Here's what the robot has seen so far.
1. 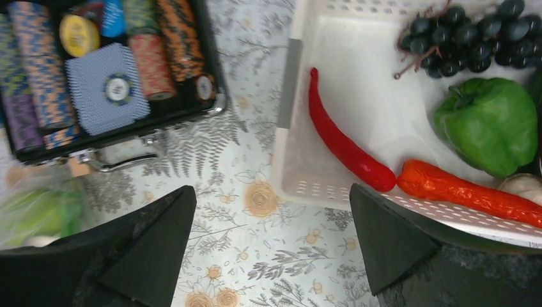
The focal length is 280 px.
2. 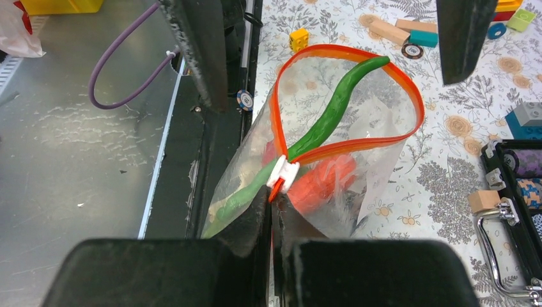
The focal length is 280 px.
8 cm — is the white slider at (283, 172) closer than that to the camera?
no
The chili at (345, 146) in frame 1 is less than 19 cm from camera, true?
no
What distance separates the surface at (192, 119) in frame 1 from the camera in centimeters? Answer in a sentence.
The camera is 31.6 cm from the surface at (192, 119) in frame 1.
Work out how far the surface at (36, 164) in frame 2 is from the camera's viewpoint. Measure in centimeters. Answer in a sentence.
It's about 44.2 cm away.
